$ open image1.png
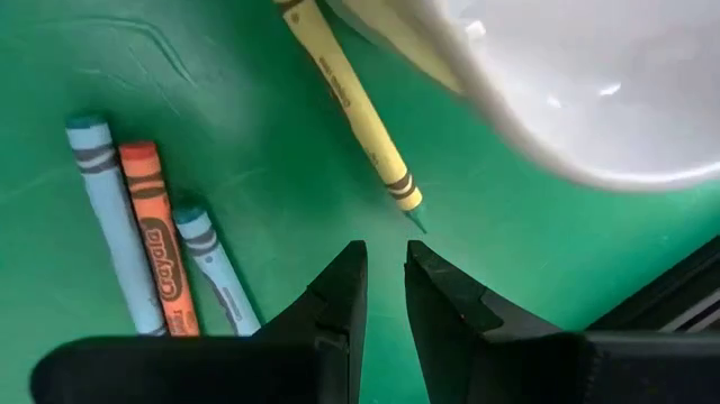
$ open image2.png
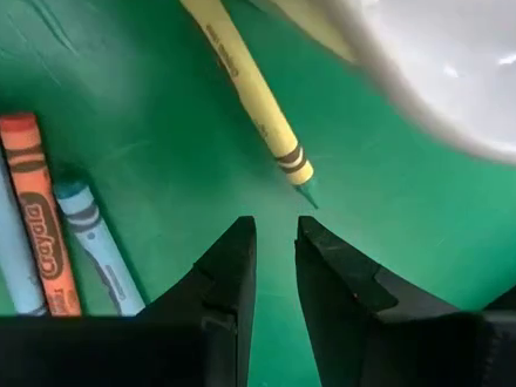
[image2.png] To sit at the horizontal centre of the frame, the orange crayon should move right.
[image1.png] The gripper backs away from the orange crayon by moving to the right.
